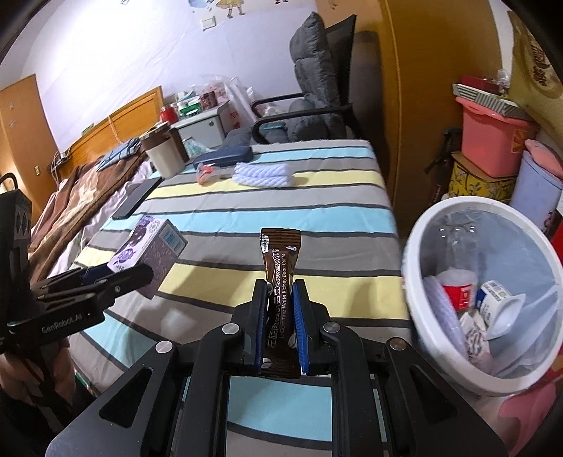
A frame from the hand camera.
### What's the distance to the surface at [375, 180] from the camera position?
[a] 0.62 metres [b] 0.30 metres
b

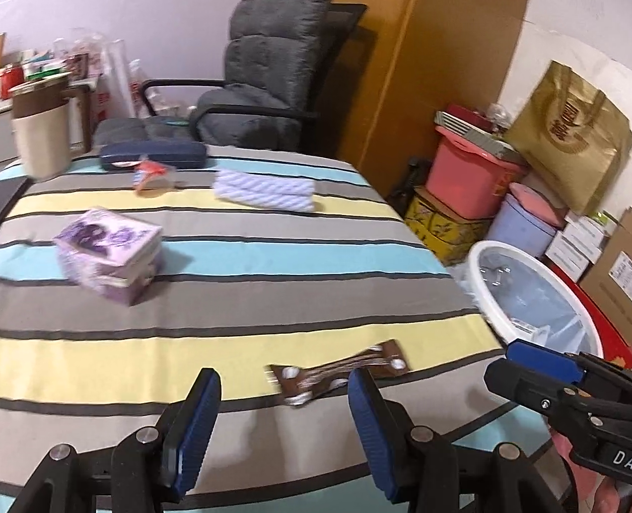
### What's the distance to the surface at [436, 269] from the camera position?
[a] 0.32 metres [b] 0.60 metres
a

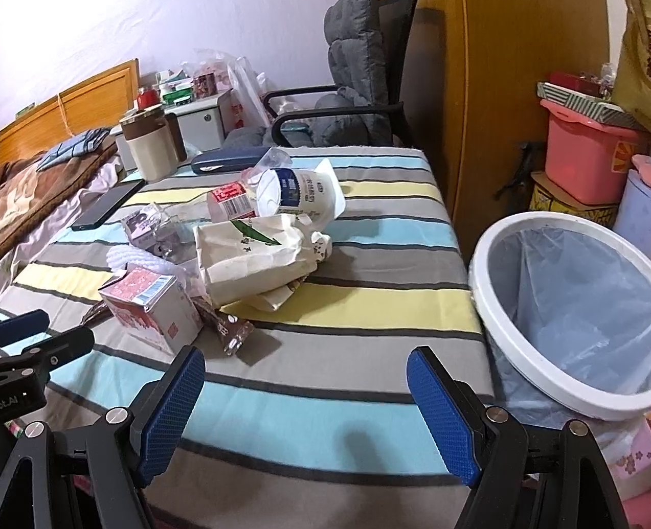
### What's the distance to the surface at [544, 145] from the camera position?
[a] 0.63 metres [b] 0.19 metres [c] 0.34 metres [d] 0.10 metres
a

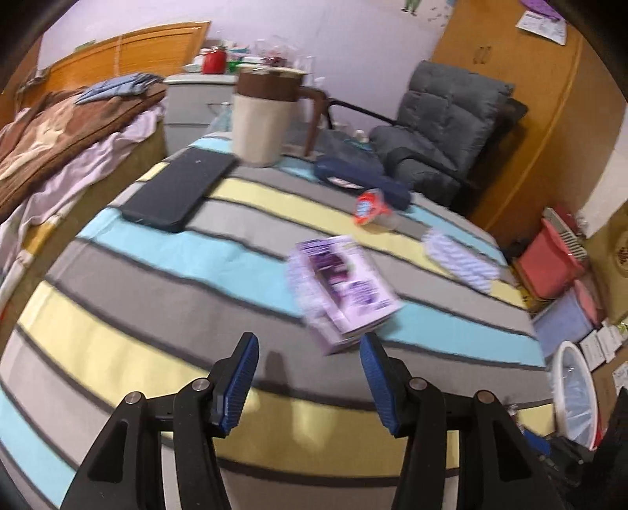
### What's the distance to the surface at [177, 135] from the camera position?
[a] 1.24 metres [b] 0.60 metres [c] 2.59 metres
b

